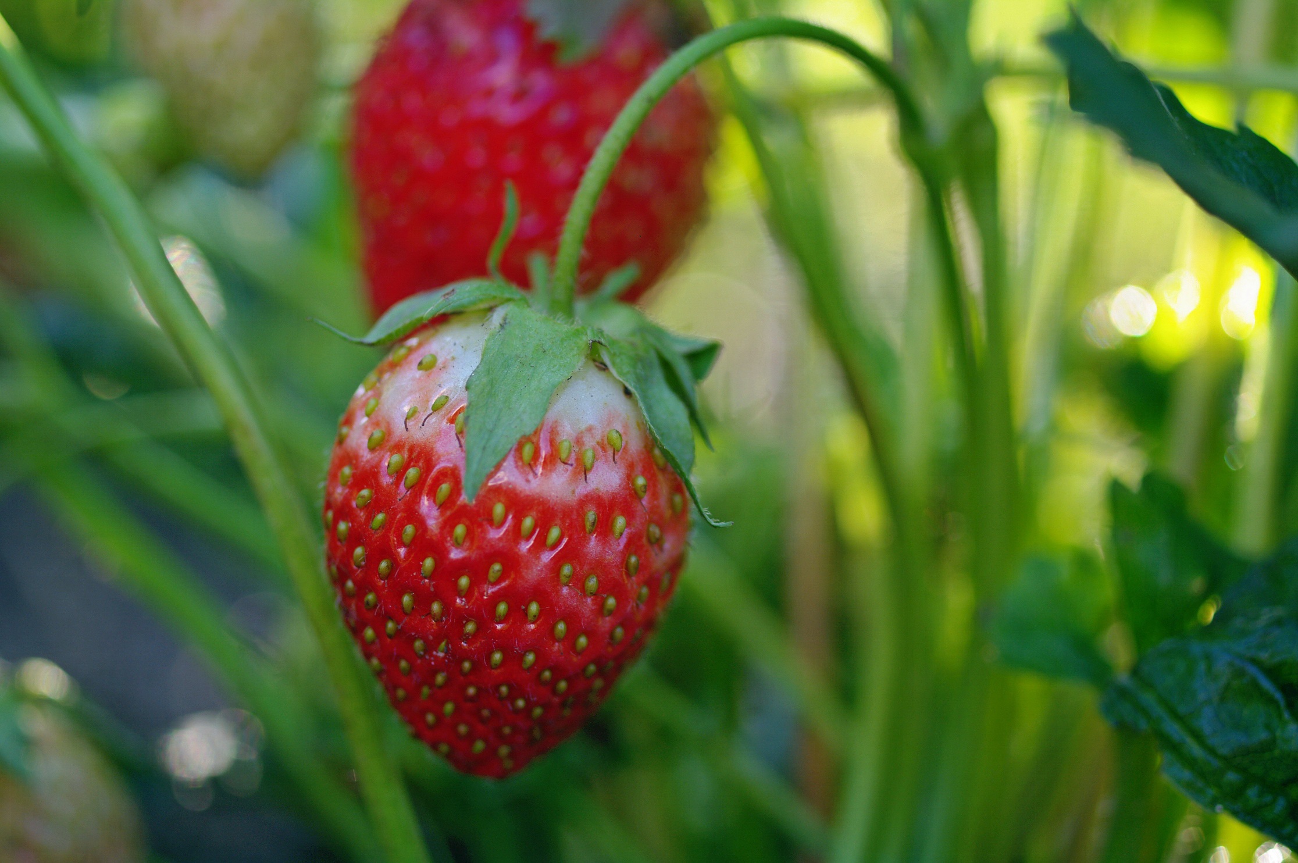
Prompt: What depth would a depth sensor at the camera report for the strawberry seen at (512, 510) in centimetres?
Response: 11.2 centimetres.

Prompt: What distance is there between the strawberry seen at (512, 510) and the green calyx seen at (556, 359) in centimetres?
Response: 1.2 centimetres.

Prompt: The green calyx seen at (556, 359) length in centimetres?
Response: 2.7 centimetres.

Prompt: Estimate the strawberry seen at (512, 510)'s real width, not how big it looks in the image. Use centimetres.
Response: 2.9 centimetres.

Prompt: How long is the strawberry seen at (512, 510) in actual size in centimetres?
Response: 4.2 centimetres.

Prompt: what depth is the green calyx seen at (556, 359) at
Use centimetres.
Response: 11.0 centimetres.

